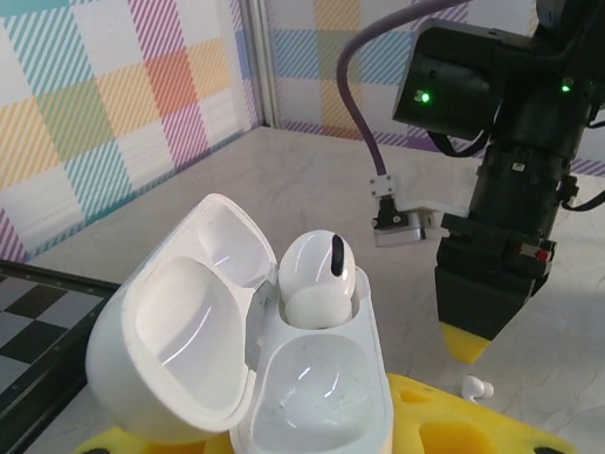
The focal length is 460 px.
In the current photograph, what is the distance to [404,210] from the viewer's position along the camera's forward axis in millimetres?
338

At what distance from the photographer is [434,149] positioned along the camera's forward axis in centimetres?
80.3

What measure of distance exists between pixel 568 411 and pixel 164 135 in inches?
25.66

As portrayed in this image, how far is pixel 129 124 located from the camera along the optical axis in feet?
2.24

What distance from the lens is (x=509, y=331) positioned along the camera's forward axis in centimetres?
39.0

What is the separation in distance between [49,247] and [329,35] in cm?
56.0

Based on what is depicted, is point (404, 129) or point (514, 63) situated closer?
point (514, 63)

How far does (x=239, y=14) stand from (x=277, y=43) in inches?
3.36

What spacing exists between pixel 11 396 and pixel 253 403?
1.154ft

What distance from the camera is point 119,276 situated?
51.3 centimetres

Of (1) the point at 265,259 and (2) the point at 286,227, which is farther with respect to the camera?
(2) the point at 286,227

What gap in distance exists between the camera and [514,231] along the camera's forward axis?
29.2cm

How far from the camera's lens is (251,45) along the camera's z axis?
861 mm

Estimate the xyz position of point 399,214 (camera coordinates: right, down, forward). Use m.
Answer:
(0.072, -0.009, 0.340)

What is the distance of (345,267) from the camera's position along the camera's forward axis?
0.285 ft

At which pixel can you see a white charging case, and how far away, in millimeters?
(314, 410), 62 millimeters

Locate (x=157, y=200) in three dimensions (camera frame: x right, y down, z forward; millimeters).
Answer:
(-207, -38, 663)

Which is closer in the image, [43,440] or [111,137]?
[43,440]
